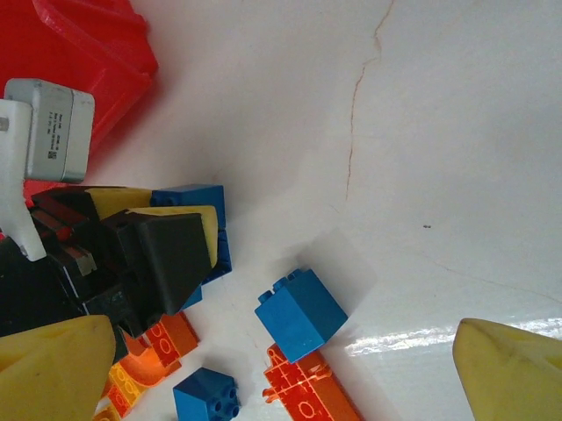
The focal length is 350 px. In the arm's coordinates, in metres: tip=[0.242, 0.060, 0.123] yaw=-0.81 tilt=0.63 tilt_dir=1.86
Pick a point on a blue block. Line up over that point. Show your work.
Blue block: at (301, 315)
Where the gripper would land: (396, 240)
Gap right in the image ~ -0.041 m
Gap up in the image ~ -0.043 m
Image right, in the arm's axes = (cos(yaw), sin(yaw)) = (cos(-0.81), sin(-0.81)) = (0.689, -0.724)
Image up, in the arm's axes = (-sin(yaw), cos(yaw)) = (0.724, 0.689)
Move = gap right * image right + gap up * image up = -0.041 * (0.689, -0.724) + (-0.043) * (0.724, 0.689) = (-0.059, 0.000) m
Target = tip + move = (0.242, 0.060) + (-0.059, 0.000) = (0.183, 0.060) m
Length of the move = sqrt((-0.059)**2 + 0.000**2) = 0.059 m
Lined up before the move (within 0.02 m)? 0.059 >= 0.02, so no
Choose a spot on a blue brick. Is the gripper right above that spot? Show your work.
Blue brick: at (191, 195)
Where the gripper would land: (396, 240)
Gap right in the image ~ -0.128 m
Gap up in the image ~ 0.017 m
Image right, in the arm's axes = (cos(yaw), sin(yaw)) = (cos(-0.81), sin(-0.81)) = (0.689, -0.724)
Image up, in the arm's axes = (-sin(yaw), cos(yaw)) = (0.724, 0.689)
Move = gap right * image right + gap up * image up = -0.128 * (0.689, -0.724) + 0.017 * (0.724, 0.689) = (-0.076, 0.104) m
Target = tip + move = (0.242, 0.060) + (-0.076, 0.104) = (0.166, 0.164) m
Length of the move = sqrt((-0.076)**2 + 0.104**2) = 0.129 m
Lined up (within 0.02 m)? 0.129 >= 0.02, so no
